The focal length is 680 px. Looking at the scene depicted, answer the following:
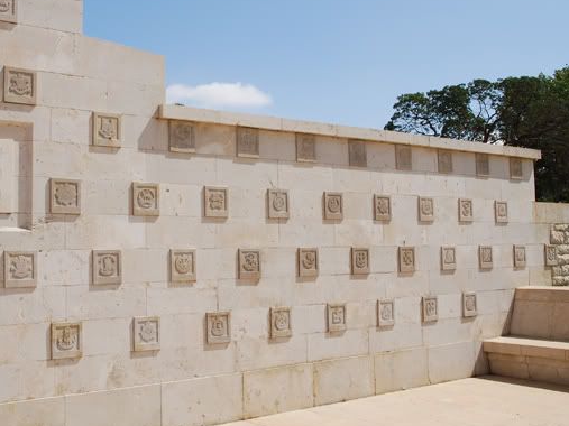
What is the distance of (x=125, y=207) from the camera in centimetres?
737

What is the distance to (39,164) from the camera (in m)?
6.83

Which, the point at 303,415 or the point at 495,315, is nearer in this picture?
the point at 303,415

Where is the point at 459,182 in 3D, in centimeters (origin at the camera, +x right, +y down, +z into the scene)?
(279, -50, 1094)

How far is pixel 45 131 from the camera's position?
6.89m

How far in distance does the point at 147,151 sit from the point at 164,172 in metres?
0.31

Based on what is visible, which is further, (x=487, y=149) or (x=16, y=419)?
(x=487, y=149)

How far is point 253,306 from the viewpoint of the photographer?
8371 millimetres

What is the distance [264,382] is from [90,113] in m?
3.82

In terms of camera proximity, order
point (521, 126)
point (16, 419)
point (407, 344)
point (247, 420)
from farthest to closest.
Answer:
point (521, 126), point (407, 344), point (247, 420), point (16, 419)

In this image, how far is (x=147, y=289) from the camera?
7.48m

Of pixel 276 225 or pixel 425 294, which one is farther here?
pixel 425 294

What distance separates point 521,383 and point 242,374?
4.53 metres

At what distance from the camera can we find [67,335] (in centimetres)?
689

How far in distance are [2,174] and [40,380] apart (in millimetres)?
2103

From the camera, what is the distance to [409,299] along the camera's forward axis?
33.0ft

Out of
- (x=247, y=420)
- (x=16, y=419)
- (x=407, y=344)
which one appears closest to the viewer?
(x=16, y=419)

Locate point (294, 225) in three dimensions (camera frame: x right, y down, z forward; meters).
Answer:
(0.13, 0.17, 8.86)

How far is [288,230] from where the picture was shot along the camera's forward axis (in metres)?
8.81

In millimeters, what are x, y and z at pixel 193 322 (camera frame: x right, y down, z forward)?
(-1056, 1266, 7820)

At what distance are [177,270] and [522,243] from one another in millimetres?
6680

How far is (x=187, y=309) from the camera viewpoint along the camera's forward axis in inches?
306

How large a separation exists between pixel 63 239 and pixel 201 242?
1666 millimetres
